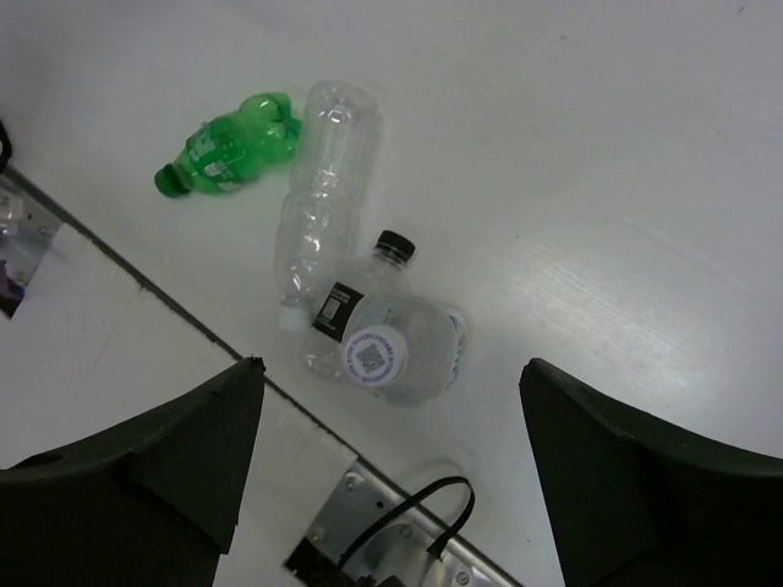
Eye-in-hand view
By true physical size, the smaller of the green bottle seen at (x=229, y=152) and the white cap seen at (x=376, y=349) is the white cap.
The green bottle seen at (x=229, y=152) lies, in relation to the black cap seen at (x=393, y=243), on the left side of it in the image.
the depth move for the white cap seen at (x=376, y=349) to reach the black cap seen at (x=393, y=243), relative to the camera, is farther
